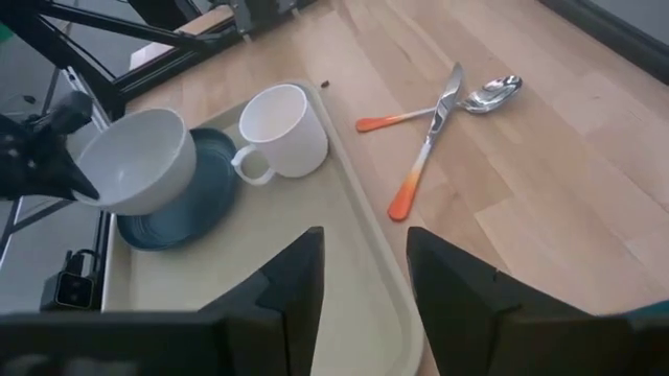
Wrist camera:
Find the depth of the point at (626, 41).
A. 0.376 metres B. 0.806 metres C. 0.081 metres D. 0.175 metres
A
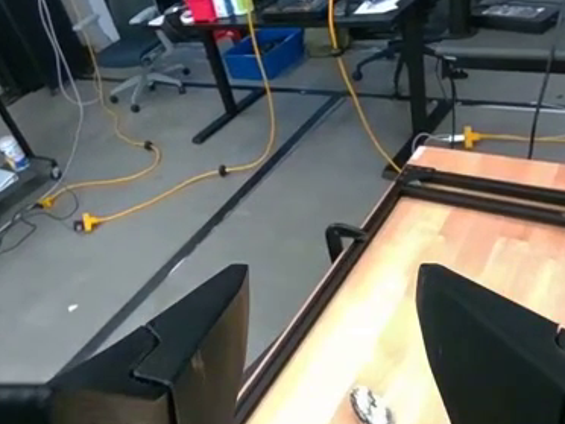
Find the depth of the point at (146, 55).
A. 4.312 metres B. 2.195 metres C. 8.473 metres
A
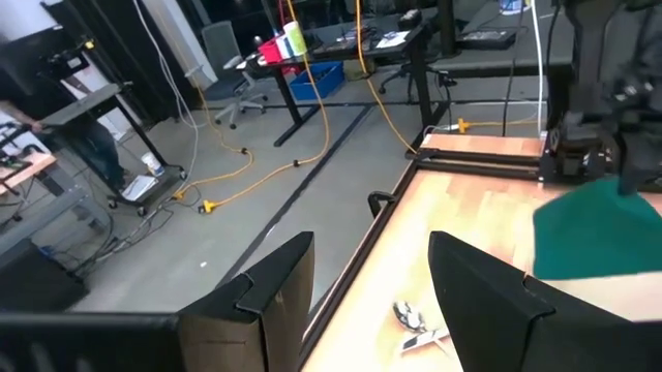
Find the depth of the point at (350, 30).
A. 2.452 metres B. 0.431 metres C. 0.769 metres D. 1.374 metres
A
